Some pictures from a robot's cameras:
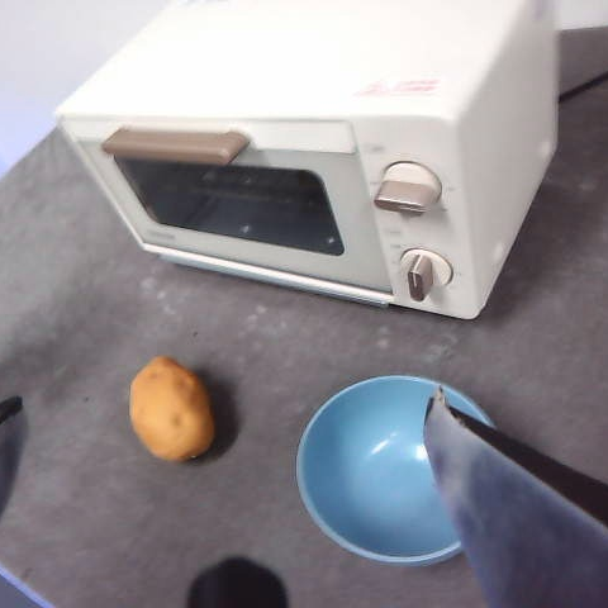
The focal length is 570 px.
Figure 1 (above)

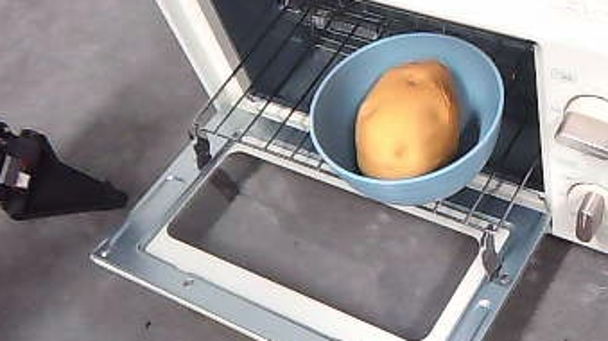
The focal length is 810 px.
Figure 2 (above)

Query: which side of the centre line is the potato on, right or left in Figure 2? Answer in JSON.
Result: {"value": "right"}
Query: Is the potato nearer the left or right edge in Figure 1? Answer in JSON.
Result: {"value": "left"}
